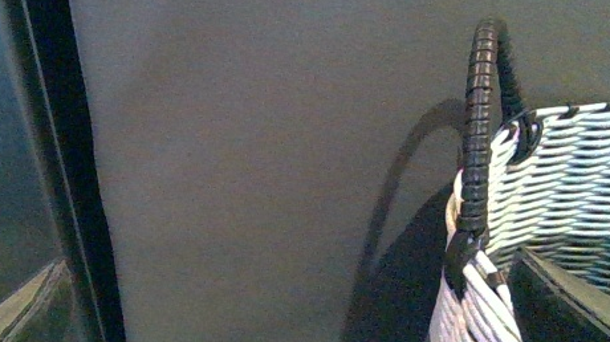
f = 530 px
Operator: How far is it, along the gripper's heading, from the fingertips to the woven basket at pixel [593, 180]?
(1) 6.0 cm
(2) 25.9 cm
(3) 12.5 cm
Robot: 2
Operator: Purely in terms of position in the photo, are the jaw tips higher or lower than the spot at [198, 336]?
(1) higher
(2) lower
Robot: 1
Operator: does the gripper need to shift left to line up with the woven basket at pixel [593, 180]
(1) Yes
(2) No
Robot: 2
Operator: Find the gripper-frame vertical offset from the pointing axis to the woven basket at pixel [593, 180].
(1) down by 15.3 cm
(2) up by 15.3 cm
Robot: 1
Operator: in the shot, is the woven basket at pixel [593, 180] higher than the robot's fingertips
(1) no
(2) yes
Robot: 2
